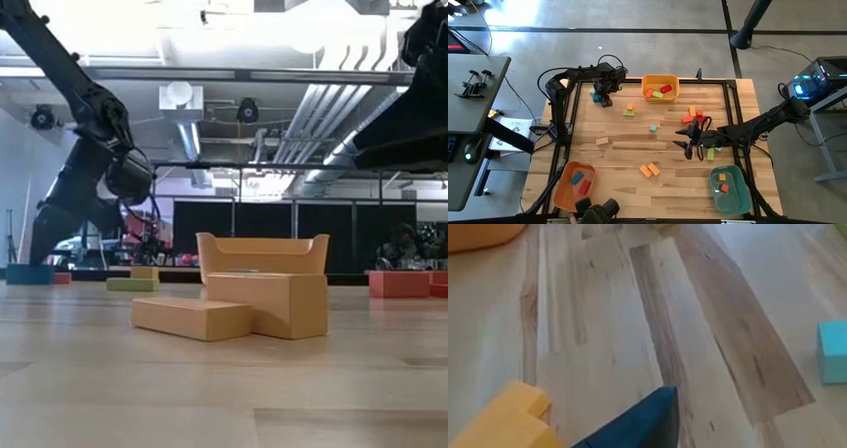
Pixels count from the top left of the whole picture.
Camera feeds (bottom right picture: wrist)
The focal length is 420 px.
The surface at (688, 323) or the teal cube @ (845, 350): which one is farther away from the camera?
the surface at (688, 323)
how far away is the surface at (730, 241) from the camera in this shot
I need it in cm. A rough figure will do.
~38 cm
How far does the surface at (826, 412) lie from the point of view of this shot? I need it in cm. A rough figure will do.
~24 cm
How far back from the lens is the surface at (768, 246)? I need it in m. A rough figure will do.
~0.37 m
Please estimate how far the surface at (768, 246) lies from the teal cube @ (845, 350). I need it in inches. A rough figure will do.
~6 in
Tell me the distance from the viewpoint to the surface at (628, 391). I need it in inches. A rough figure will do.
~11 in
